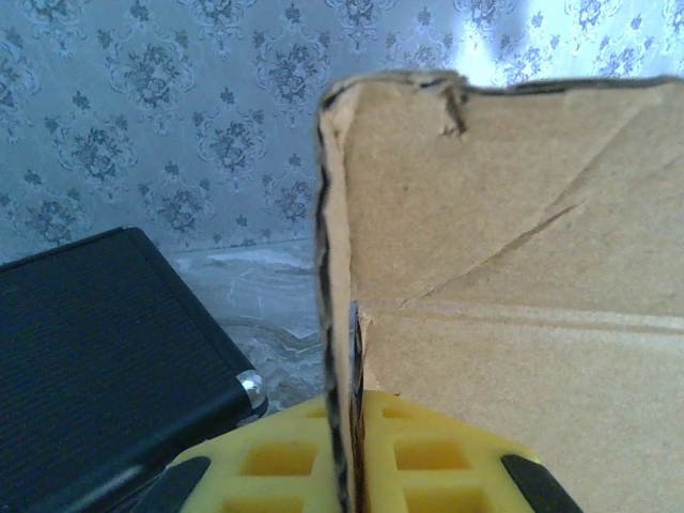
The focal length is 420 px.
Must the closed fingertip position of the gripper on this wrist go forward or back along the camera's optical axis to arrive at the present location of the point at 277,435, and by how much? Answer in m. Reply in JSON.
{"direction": "back", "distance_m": 0.022}

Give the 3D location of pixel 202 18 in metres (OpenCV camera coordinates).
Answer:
(-0.113, -0.187, 0.325)

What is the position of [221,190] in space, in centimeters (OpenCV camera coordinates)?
(-12.5, -6.6, 41.7)

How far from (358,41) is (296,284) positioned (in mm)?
224

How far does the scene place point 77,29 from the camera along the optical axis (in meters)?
0.310

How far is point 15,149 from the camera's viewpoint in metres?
0.347

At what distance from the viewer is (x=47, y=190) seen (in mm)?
374

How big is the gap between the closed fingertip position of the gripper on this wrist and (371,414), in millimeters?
17

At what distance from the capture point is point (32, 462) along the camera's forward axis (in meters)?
0.192

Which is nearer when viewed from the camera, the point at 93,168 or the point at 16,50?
the point at 16,50

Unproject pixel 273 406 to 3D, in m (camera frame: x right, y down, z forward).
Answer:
(-0.052, 0.105, 0.293)

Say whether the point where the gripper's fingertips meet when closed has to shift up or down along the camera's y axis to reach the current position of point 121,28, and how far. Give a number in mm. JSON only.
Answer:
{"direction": "up", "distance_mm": 209}

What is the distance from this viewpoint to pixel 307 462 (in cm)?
6.8

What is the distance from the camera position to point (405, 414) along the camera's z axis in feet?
0.255

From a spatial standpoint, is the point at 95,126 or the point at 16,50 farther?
the point at 95,126

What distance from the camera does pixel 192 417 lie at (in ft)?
0.705

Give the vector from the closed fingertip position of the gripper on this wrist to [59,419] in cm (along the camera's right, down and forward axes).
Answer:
(-14.6, 4.6, 11.5)

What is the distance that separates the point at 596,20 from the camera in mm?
409

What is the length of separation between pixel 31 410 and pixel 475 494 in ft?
0.784

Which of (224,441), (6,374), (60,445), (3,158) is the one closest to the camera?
(224,441)

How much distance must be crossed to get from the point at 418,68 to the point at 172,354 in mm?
322

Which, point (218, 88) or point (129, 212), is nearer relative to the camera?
point (218, 88)

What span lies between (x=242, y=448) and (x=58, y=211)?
1.360 ft

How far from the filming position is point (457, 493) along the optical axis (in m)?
0.057

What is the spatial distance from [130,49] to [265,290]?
22.3cm

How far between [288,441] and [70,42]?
369 mm

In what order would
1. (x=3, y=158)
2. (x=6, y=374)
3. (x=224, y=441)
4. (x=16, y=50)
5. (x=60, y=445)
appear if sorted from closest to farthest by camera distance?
(x=224, y=441) < (x=60, y=445) < (x=6, y=374) < (x=16, y=50) < (x=3, y=158)
